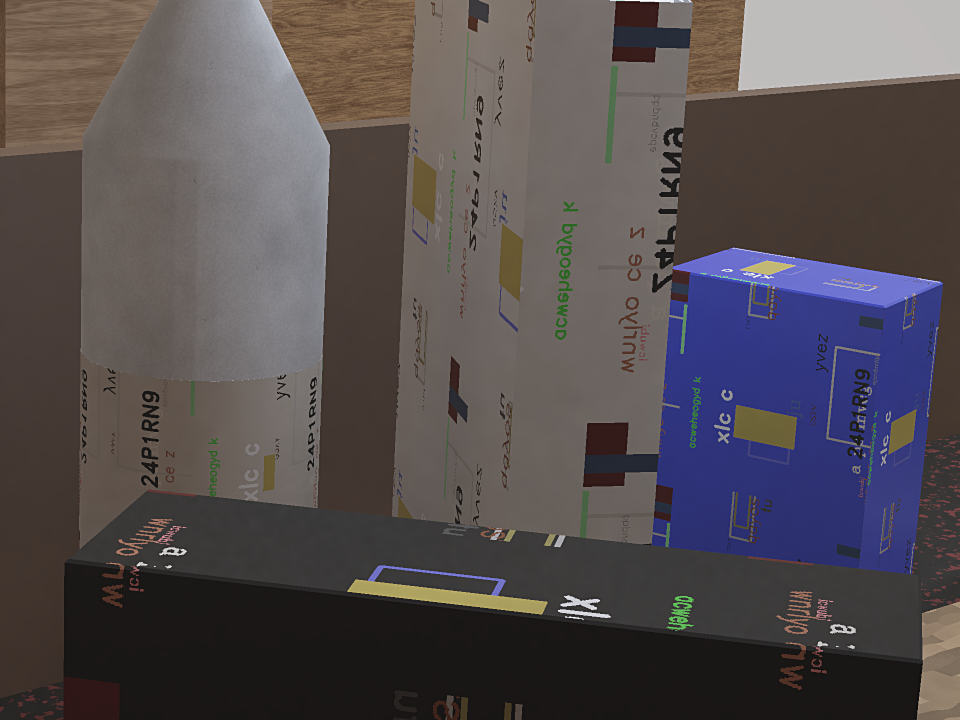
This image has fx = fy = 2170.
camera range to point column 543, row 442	76.0 centimeters
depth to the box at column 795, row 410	87.5 centimeters
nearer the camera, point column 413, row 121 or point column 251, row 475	point column 251, row 475
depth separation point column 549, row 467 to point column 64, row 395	25.7 centimeters
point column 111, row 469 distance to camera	77.3 centimeters
